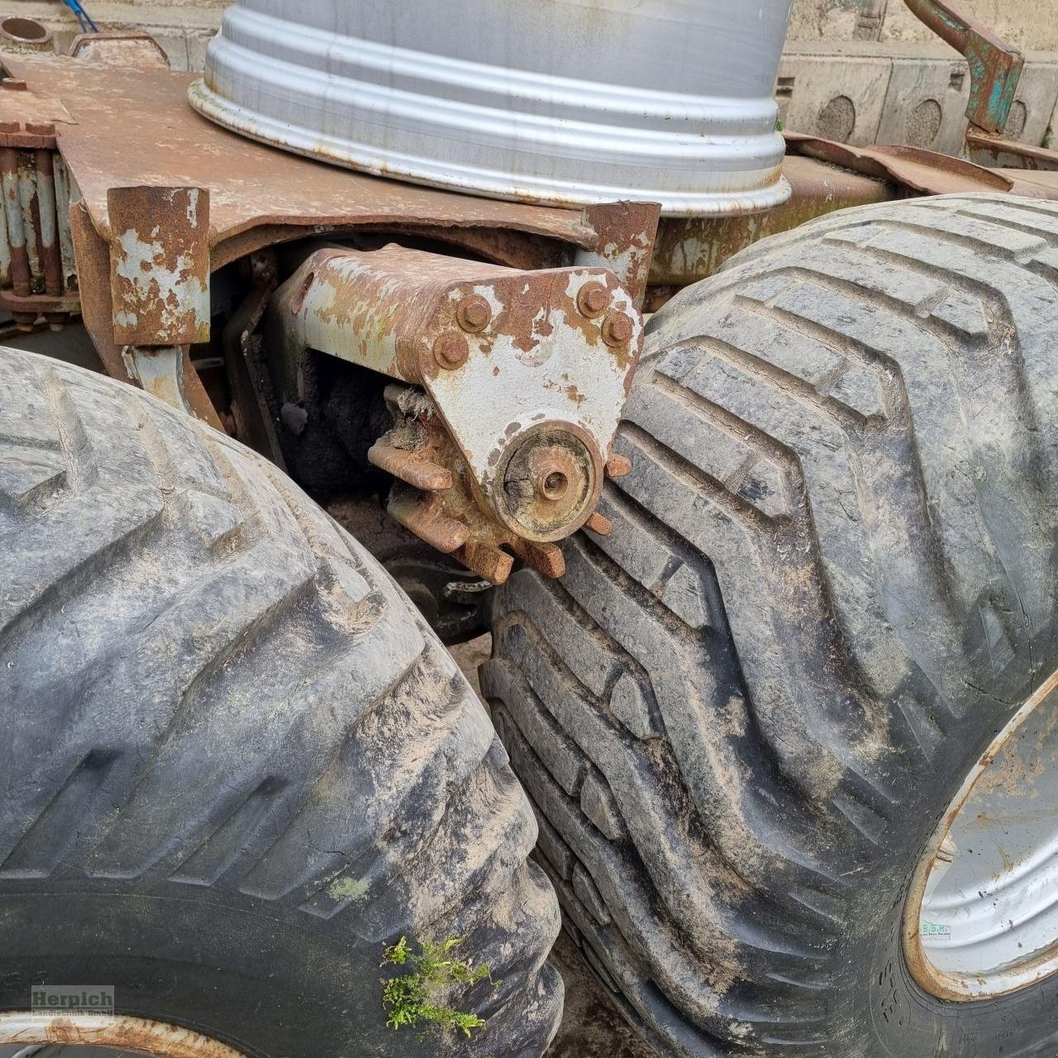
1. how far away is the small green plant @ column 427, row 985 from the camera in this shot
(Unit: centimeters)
The camera is 140.8 cm from the small green plant @ column 427, row 985.
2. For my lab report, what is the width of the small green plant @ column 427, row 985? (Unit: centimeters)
Around 10.0 cm, I'd say.
